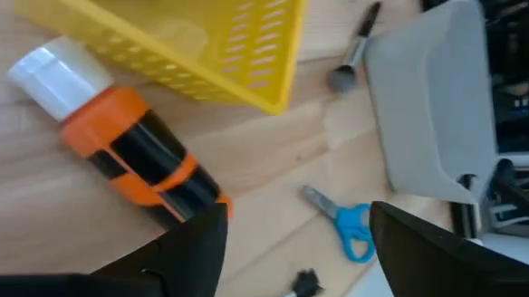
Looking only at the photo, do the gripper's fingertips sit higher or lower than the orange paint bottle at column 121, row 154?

lower

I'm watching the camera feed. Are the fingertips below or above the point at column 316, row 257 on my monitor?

above

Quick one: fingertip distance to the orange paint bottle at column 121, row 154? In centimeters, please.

~7.4 cm

